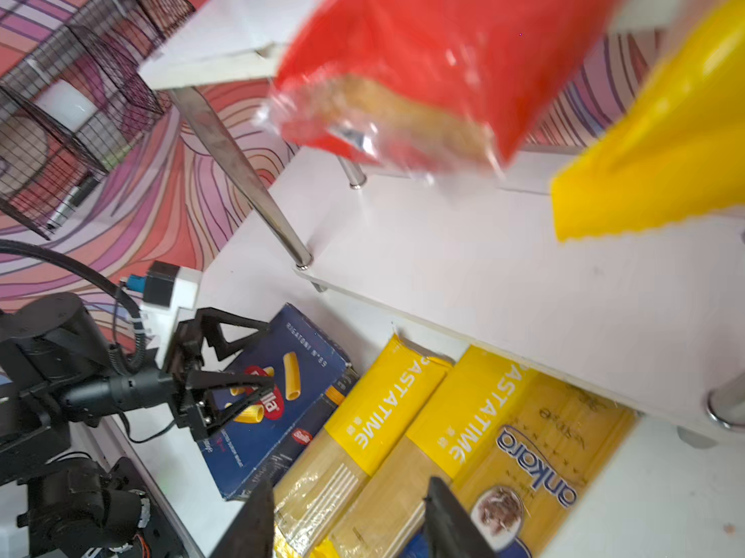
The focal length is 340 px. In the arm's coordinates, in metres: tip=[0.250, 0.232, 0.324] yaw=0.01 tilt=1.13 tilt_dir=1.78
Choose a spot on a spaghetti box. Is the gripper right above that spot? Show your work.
Spaghetti box: pixel (252, 452)
Going straight down, the gripper lands at: (452, 539)
Offset right in the image: about -0.207 m
Offset up in the image: about 0.084 m
Image right, in the arm's axes = (cos(yaw), sin(yaw)) = (cos(0.01), sin(0.01)) = (1.000, 0.010)
Image up, in the arm's axes = (-sin(yaw), cos(yaw)) = (-0.010, 1.000)
Move = offset right * image right + offset up * image up = -0.207 * (1.000, 0.010) + 0.084 * (-0.010, 1.000) = (-0.208, 0.082) m
Target = tip + move = (0.250, 0.232) + (-0.208, 0.082) = (0.042, 0.314) m
Length of the move = sqrt((-0.208)^2 + 0.082^2) = 0.224 m
Lined up (within 0.02 m)? 0.224 >= 0.02, so no
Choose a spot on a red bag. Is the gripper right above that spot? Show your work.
Red bag: pixel (381, 83)
Going straight down, the gripper lands at: (452, 539)
Offset right in the image: about 0.036 m, after correcting for the viewing angle (in raw pixels, the point is left of the landing spot)
Offset up in the image: about 0.079 m
Image right, in the arm's axes = (cos(yaw), sin(yaw)) = (cos(0.01), sin(0.01)) = (1.000, 0.010)
Image up, in the arm's axes = (-sin(yaw), cos(yaw)) = (-0.010, 1.000)
Move = offset right * image right + offset up * image up = 0.036 * (1.000, 0.010) + 0.079 * (-0.010, 1.000) = (0.035, 0.079) m
Target = tip + move = (0.250, 0.232) + (0.035, 0.079) = (0.285, 0.311) m
Length of the move = sqrt(0.035^2 + 0.079^2) = 0.086 m
Lined up (within 0.02 m)? 0.086 >= 0.02, so no
